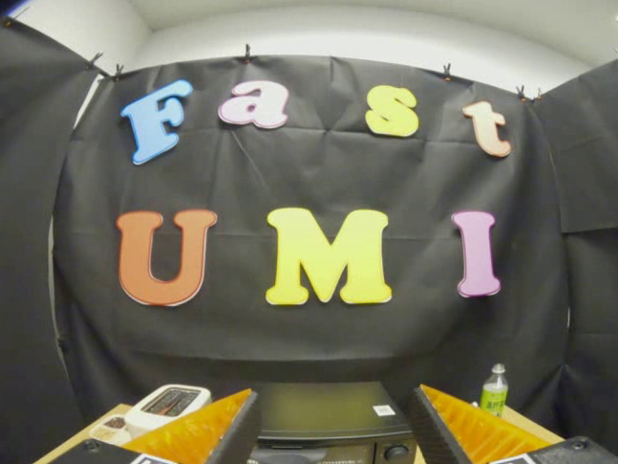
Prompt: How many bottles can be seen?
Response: There is one bottle.

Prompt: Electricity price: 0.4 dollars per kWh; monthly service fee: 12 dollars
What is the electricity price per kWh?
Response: 0.4 dollars per kWh

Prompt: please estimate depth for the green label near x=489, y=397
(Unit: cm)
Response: Approximately 48.8 centimetres.

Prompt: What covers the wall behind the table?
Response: The wall is covered with black fabric-like sheets decorated with large colourful letters.

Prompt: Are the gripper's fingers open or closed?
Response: The gripper is open.

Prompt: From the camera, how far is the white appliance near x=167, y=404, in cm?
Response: Approximately 45.4 centimetres.

